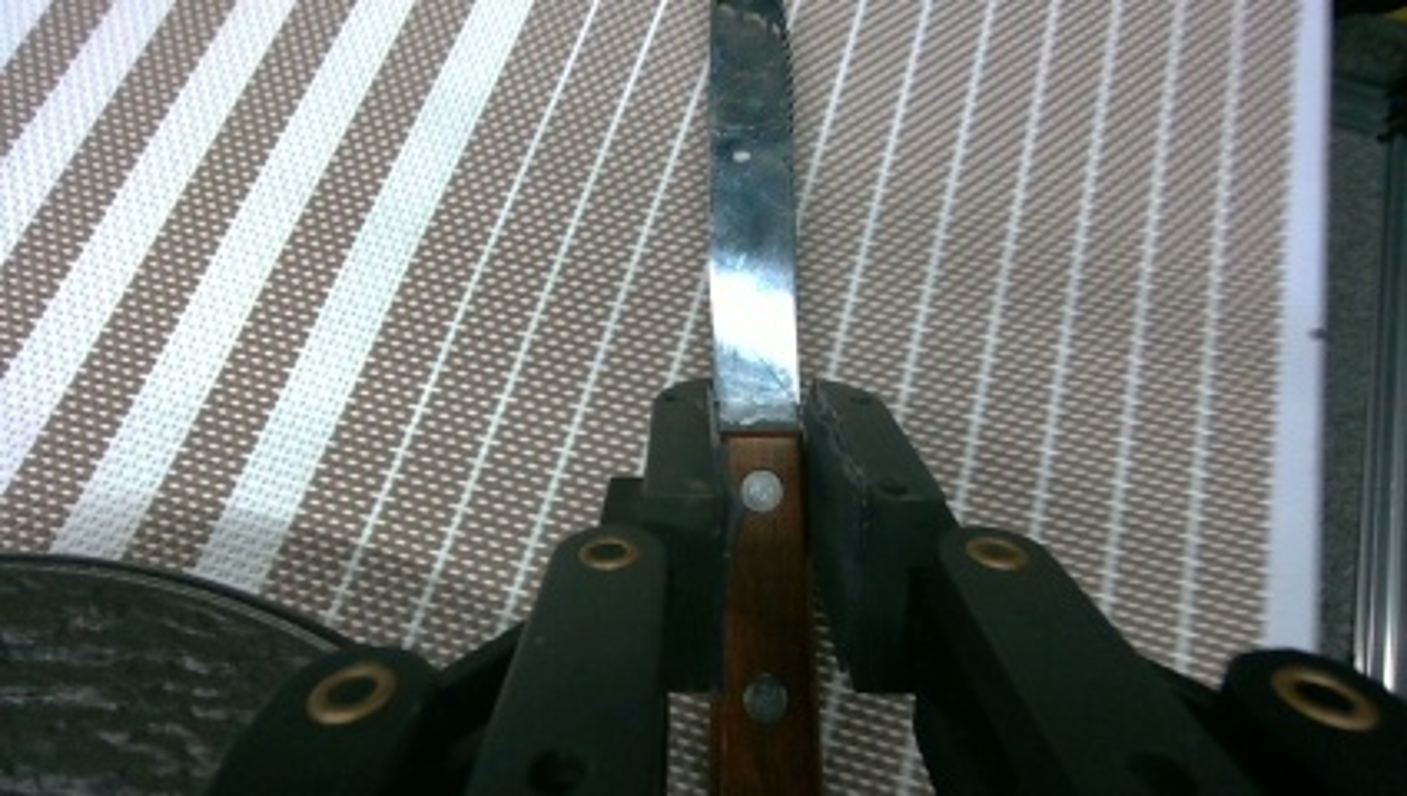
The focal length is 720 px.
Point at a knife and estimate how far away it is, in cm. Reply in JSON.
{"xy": [754, 263], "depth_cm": 10.0}
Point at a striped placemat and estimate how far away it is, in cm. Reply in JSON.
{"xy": [330, 250], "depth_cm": 12.8}
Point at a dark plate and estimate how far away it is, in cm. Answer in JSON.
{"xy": [117, 661], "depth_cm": 8.8}
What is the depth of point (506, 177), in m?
0.133
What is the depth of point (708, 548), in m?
0.072
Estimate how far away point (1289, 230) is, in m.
0.136
